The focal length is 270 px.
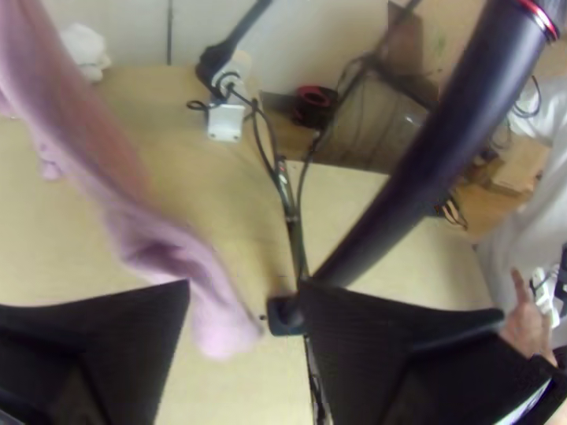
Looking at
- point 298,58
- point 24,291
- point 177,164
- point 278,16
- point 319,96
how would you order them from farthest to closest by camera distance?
1. point 319,96
2. point 298,58
3. point 278,16
4. point 177,164
5. point 24,291

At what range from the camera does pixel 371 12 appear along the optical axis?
1.321 m

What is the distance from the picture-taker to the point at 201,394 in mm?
219

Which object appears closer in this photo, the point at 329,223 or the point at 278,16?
the point at 329,223

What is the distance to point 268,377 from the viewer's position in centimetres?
24.9

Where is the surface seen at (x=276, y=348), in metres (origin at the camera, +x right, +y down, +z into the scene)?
(-0.003, 0.148, 0.271)

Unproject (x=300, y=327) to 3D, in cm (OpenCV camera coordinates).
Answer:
(2.2, 12.9, 28.6)

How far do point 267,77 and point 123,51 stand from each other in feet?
2.889

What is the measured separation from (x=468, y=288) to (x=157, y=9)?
1507mm

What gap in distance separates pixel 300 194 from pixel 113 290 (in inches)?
11.61

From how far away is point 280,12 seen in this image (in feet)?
4.007

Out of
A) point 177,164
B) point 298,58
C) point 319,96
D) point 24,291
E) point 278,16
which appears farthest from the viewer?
point 319,96

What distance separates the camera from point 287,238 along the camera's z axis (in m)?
0.361

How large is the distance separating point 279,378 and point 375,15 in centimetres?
191.7

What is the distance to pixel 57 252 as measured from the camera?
25.1cm

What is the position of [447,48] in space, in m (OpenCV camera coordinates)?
(0.763, -0.716, 0.881)

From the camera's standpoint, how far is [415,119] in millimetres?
737

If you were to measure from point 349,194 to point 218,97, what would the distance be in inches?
10.38

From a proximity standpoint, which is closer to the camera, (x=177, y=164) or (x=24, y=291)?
(x=24, y=291)

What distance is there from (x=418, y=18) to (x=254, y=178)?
1.026 meters

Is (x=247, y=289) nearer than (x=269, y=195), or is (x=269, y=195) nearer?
(x=247, y=289)

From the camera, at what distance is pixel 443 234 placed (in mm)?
467

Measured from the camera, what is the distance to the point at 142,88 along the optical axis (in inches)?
19.39
